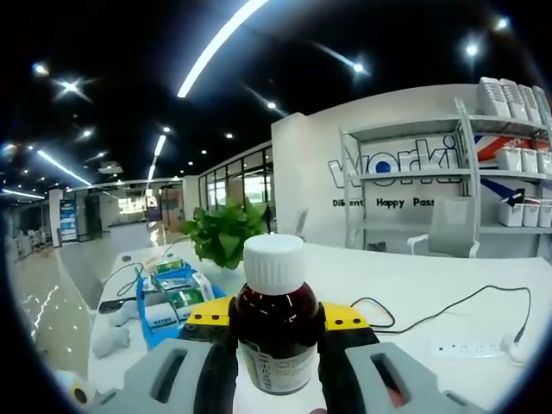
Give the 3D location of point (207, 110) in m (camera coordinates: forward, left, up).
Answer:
(2.805, 1.412, 1.902)

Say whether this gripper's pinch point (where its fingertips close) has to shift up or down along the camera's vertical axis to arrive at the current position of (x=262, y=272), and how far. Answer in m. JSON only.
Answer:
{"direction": "up", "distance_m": 0.029}

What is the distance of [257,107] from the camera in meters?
2.95

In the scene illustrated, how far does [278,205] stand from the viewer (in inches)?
133.96

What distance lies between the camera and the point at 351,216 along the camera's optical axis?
2545 mm

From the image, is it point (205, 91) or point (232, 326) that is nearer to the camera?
point (232, 326)

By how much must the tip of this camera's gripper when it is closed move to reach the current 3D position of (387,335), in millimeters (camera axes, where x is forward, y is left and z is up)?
(151, -213, -209)

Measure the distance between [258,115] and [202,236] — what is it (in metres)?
3.34

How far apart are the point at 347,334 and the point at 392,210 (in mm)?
2513

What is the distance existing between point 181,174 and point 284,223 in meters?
5.38

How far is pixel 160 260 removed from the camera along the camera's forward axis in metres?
0.56

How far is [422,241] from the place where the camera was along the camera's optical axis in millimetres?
1166

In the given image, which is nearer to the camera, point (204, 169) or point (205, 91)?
point (205, 91)

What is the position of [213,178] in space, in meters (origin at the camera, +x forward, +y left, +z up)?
(6.119, 2.494, 1.217)

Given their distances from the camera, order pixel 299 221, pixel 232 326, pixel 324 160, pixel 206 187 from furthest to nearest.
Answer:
1. pixel 206 187
2. pixel 324 160
3. pixel 299 221
4. pixel 232 326

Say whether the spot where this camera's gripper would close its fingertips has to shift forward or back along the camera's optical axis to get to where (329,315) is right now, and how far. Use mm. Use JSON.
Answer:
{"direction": "back", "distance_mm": 46}

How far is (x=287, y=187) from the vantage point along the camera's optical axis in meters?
3.18

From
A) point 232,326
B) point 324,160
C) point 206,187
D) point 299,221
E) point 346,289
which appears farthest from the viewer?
point 206,187

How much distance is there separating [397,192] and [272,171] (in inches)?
118.85

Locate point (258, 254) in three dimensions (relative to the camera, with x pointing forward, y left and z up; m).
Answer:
(0.078, 0.011, -0.018)

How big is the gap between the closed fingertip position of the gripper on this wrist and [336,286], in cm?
49.5

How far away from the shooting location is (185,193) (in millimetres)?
5993

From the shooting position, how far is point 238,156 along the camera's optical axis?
5420mm

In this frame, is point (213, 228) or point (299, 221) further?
point (299, 221)

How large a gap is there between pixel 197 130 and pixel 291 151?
233.3 centimetres

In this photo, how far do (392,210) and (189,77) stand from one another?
10.070 feet

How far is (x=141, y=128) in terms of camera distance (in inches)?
104.64
